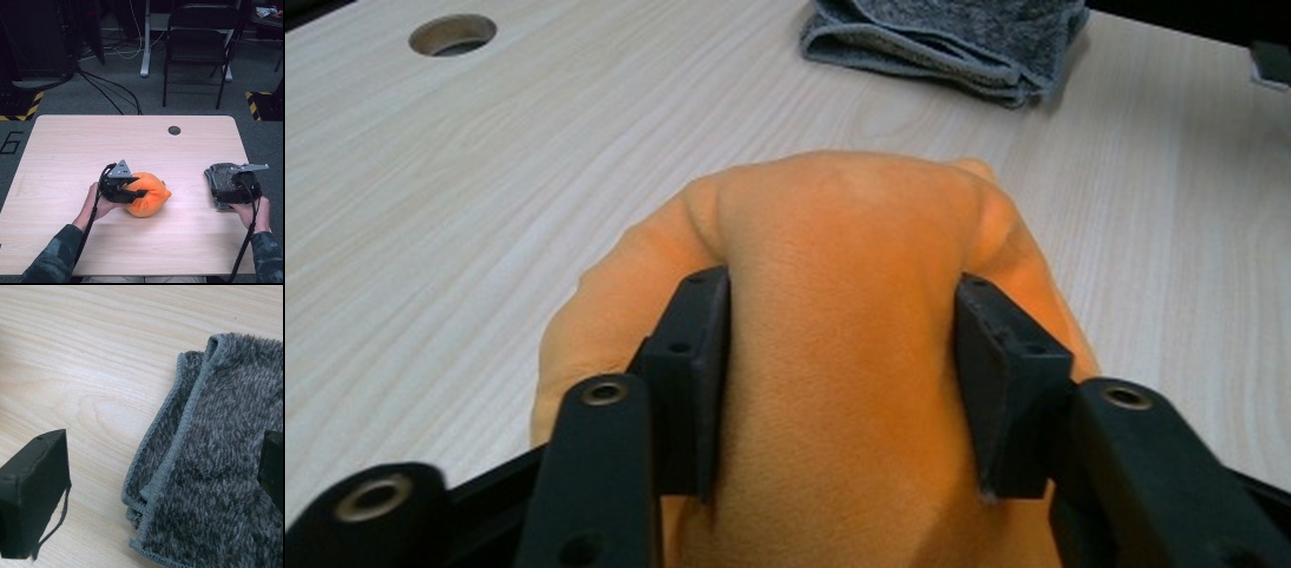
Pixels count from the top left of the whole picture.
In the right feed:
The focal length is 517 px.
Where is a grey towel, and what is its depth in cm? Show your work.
Pixel: (947, 41)
Edges: (803, 54), (1066, 54)
Apparent size = 1066 - 803 = 263 px
Actual size ≈ 15.1 cm
Depth = focal length * actual size / apparent size = 517 * 15.1 / 263 = 29.7 cm
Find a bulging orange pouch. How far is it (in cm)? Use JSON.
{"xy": [844, 259], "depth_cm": 9.2}
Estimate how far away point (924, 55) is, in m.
0.284
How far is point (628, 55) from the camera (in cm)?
30.7
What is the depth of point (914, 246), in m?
0.097
